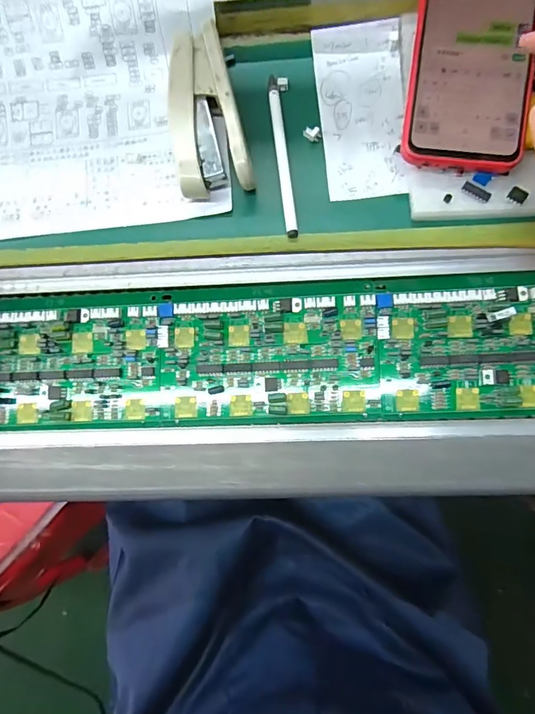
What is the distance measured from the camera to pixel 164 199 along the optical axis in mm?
319

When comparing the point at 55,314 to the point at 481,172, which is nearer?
the point at 481,172

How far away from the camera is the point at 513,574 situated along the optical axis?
1.002m

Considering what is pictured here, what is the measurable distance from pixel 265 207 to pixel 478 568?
3.543 ft

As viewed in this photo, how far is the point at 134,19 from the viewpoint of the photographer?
0.314 metres

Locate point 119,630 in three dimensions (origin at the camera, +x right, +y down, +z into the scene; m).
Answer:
(-0.145, 0.268, 0.427)

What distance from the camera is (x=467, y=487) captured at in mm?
285

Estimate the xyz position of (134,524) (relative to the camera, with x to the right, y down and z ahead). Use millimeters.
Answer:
(-133, 166, 432)

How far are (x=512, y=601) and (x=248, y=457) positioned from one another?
1.042 metres

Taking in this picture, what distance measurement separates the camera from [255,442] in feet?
0.950

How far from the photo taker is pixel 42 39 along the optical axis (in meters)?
0.321

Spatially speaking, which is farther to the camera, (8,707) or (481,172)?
(8,707)

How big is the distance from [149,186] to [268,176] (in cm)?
8.8

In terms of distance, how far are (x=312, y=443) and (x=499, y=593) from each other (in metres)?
0.989

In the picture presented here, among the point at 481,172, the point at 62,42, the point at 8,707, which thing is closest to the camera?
the point at 481,172

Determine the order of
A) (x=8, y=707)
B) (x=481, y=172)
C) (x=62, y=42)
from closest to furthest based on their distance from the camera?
(x=481, y=172)
(x=62, y=42)
(x=8, y=707)

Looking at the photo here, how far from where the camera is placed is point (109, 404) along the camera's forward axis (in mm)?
312

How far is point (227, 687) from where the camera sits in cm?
36.3

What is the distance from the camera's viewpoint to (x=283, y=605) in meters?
0.427

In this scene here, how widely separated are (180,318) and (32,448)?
134 millimetres

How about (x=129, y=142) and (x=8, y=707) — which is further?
(x=8, y=707)

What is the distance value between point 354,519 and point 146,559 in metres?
0.208

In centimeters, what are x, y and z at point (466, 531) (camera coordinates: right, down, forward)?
(48.2, 42.2, 105.2)
